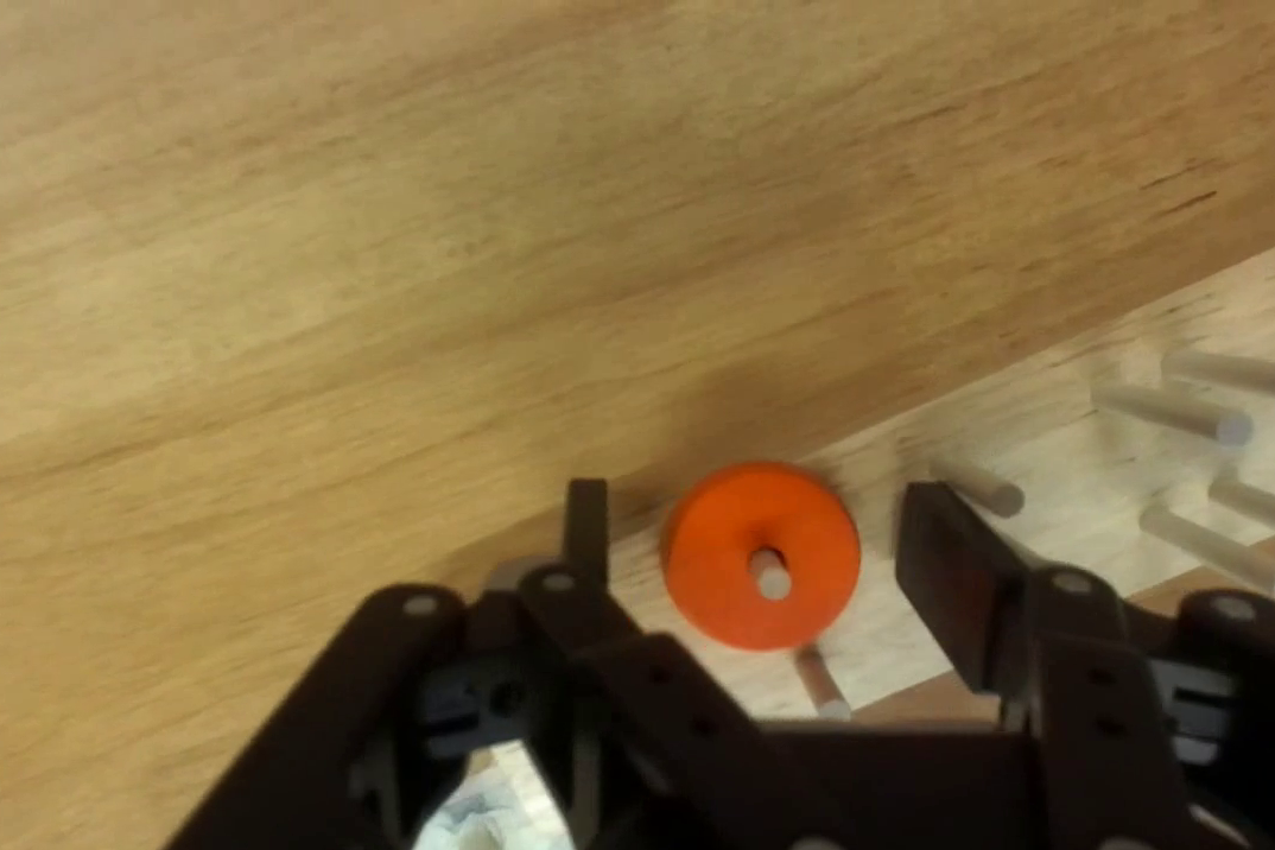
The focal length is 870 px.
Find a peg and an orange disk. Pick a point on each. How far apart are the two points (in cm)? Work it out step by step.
Peg: pixel (769, 579), depth ≈ 15.4 cm
Orange disk: pixel (711, 564), depth ≈ 16.2 cm
Difference in the image plane ≈ 0.9 cm
Depth difference = 16.2 - 15.4 = 0.8 cm
Total distance = √(difference in the image plane² + depth difference²) = √(0.9² + 0.8²) = 1.2 cm
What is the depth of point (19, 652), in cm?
19.1
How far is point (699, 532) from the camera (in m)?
0.161
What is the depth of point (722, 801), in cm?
7.5
